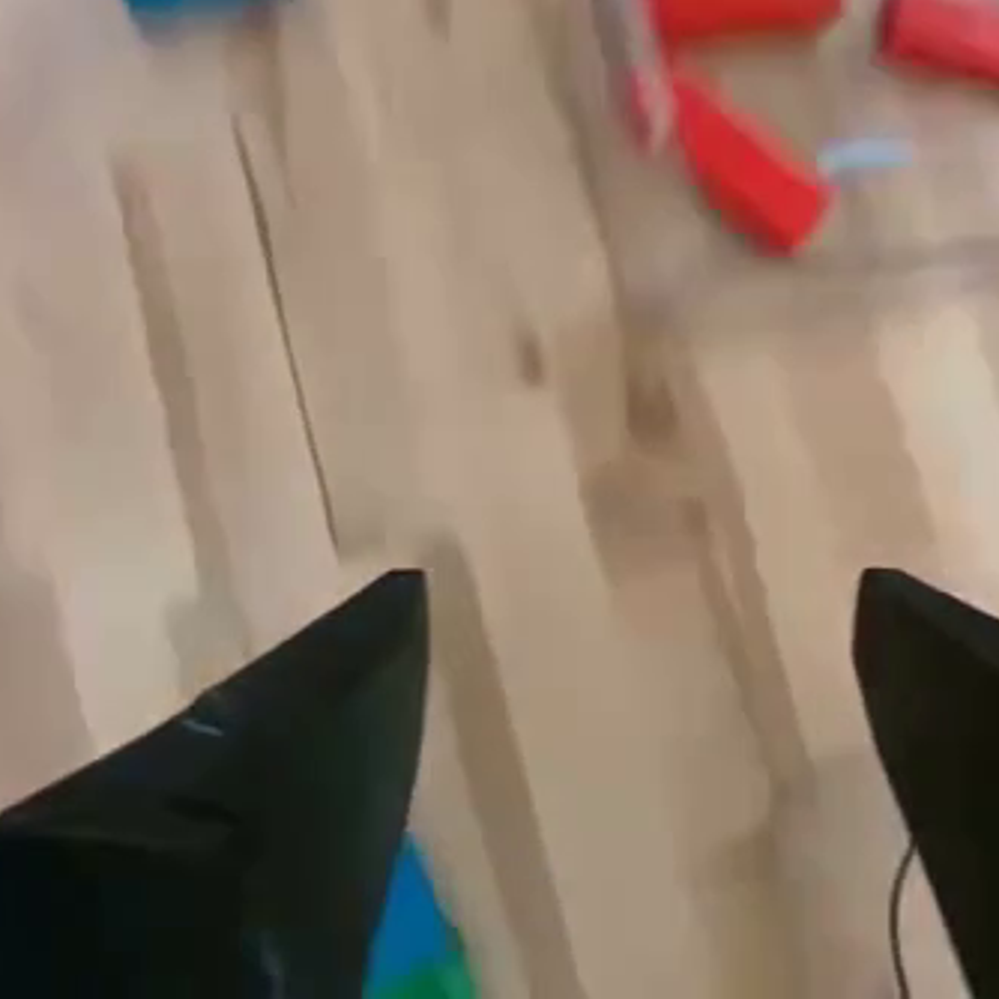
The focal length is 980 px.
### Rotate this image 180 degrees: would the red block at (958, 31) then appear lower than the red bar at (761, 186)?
yes

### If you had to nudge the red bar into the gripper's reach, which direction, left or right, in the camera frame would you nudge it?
left

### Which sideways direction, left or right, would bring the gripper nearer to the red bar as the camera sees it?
right

